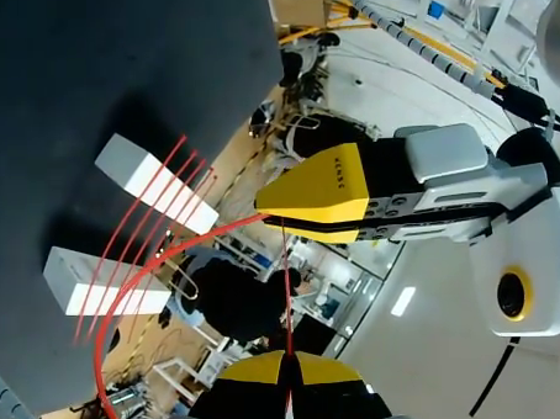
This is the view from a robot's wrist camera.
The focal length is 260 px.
Question: Which of the surface at (x=397, y=46) and the surface at (x=283, y=115) is at the front, depth-wise?
Answer: surface at (x=397, y=46)

Question: Report the point-to-point distance between the surface at (x=283, y=376) and the surface at (x=363, y=308). I need it in feet. Just the number.
Answer: 19.5

Question: Distance from camera: which is greater, the surface at (x=341, y=53) or the surface at (x=363, y=308)?
Answer: surface at (x=363, y=308)

Question: Quick check: how far is the surface at (x=341, y=53) from the surface at (x=99, y=288)? I need it in feet. Just the number.
Answer: 9.1

Question: What depth does the camera see the surface at (x=99, y=288) at? I need it in feet. Just the number.
Answer: 1.1

